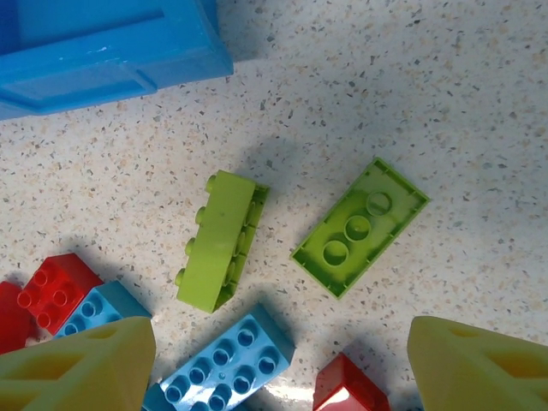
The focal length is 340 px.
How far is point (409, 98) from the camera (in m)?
0.167
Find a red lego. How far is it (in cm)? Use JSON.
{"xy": [63, 280], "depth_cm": 18.3}
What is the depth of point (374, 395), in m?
0.158
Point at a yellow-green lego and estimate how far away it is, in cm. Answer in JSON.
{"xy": [217, 252], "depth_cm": 15.4}
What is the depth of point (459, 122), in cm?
16.3
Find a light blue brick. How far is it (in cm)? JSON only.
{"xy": [252, 353], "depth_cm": 16.2}
